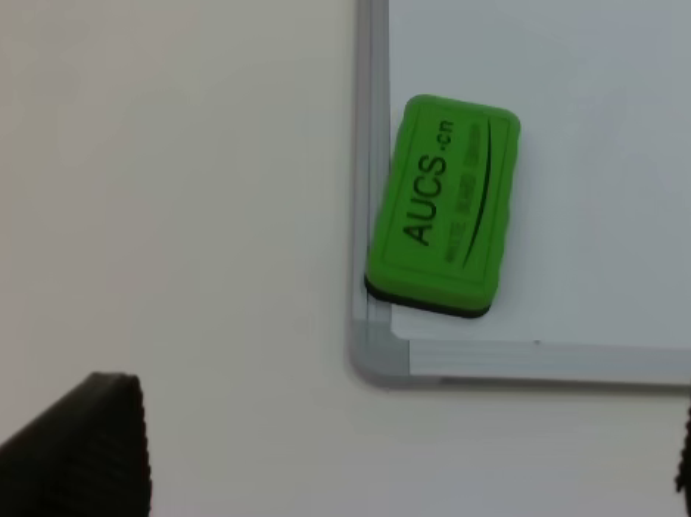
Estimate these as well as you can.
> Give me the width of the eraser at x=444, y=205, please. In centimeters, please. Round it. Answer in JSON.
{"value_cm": 6}
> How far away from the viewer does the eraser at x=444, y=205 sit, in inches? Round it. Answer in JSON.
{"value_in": 16}
